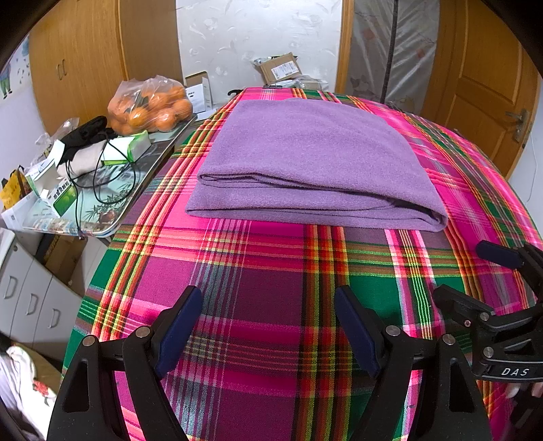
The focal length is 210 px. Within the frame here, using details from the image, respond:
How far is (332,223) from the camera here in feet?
0.50

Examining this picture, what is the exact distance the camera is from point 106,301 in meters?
0.11

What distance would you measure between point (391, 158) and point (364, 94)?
61.24 inches

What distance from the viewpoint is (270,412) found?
78 mm

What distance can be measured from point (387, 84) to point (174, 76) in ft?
4.86

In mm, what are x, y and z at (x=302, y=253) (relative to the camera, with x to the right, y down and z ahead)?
(22, 14, 140)

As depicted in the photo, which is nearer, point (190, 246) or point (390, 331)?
point (390, 331)

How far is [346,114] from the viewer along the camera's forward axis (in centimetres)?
21.0

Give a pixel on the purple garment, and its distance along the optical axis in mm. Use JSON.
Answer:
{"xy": [315, 163], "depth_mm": 147}

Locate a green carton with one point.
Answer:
[64,200]

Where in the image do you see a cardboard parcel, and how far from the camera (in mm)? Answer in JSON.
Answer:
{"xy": [279, 68], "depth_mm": 849}

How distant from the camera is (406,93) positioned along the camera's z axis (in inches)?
43.27

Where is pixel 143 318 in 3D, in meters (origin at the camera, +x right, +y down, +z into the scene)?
(-0.081, 0.055, 0.107)

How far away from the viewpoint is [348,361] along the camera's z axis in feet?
0.31

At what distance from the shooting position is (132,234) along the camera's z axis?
0.487ft

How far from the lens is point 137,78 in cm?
58.9

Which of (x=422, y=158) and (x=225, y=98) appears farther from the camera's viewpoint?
(x=225, y=98)

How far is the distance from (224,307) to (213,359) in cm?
3.2

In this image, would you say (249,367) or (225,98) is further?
(225,98)

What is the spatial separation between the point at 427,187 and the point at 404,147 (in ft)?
0.23
